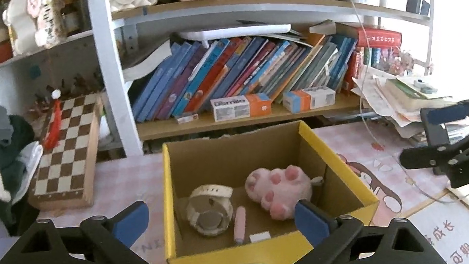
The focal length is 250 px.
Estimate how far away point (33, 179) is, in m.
0.41
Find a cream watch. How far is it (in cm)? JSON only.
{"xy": [210, 209], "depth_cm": 34.5}
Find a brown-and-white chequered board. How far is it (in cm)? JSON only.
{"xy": [69, 153], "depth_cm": 44.8}
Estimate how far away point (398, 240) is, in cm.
7.2
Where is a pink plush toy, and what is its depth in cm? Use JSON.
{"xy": [277, 185], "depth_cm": 36.2}
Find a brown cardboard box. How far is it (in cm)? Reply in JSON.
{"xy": [337, 162], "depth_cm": 32.0}
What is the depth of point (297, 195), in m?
0.35
